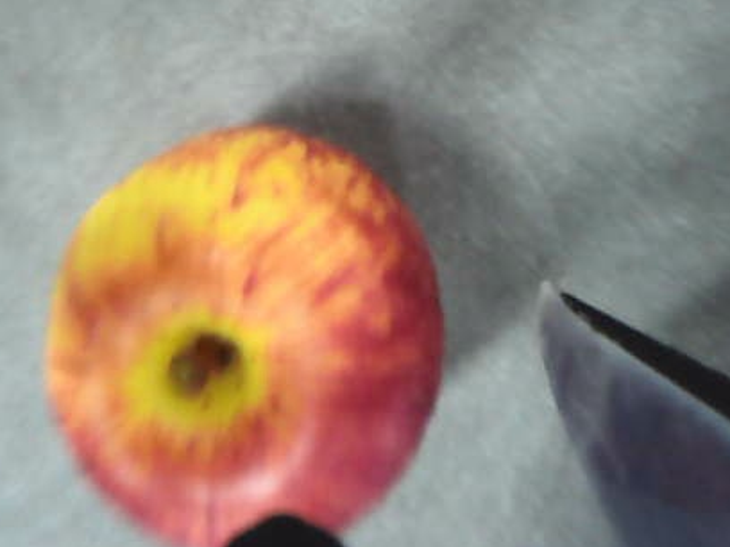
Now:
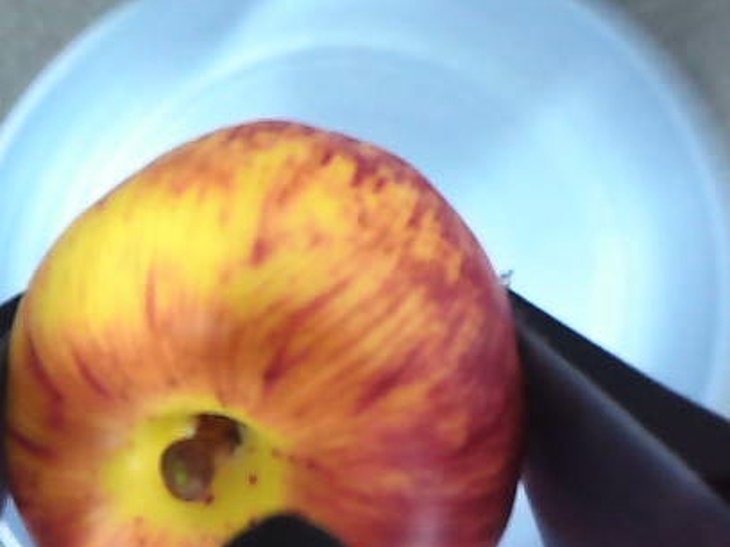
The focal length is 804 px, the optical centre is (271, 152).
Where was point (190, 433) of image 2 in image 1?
moved
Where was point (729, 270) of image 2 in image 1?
out of view
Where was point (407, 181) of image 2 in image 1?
moved
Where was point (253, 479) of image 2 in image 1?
moved
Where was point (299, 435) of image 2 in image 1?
moved
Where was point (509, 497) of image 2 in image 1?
on the gripper
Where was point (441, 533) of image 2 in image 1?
moved
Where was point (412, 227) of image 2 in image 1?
moved
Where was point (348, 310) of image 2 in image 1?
moved
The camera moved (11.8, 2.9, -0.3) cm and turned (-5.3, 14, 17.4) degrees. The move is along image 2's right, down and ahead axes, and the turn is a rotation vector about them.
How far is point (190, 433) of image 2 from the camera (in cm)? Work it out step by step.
Match in image 1: it moved, so can't triangulate
Estimated depth ≈ 9.3 cm
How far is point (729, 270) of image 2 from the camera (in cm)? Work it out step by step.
Match in image 1: out of view, so can't triangulate
Estimated depth ≈ 21.2 cm
